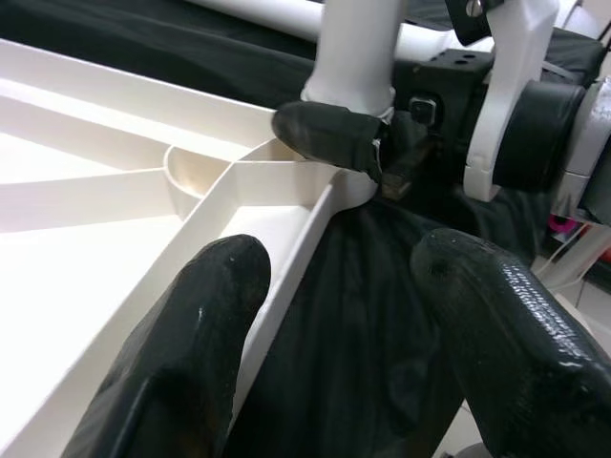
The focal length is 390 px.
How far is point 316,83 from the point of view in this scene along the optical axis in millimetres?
194

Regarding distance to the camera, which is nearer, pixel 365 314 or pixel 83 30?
pixel 365 314

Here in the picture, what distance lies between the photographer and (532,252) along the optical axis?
0.23 metres

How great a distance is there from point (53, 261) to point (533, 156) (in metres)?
0.21

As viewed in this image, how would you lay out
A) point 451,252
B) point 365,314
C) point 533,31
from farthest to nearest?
point 365,314, point 533,31, point 451,252

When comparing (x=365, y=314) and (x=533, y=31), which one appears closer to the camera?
(x=533, y=31)

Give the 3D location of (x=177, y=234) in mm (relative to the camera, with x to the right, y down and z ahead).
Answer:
(-54, 3, 157)

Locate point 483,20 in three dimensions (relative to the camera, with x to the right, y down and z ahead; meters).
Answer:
(0.066, -0.079, 0.147)

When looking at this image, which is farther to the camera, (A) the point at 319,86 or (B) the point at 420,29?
(B) the point at 420,29

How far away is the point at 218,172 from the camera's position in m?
0.20

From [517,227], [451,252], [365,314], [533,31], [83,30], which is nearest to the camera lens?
[451,252]

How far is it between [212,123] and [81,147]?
78 mm

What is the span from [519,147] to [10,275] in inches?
8.61

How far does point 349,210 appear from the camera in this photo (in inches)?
8.70

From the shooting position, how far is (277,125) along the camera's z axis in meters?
0.19

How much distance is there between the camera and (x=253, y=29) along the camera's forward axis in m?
0.34

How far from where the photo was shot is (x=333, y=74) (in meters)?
0.18

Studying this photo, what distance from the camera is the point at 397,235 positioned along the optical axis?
0.21 meters

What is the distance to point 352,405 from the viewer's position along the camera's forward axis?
0.15 metres

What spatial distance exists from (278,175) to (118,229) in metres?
0.08

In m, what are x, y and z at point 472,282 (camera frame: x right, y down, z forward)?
(0.030, 0.010, 0.072)

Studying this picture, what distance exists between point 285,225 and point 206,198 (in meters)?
0.04

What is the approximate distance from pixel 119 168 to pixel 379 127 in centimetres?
15.3
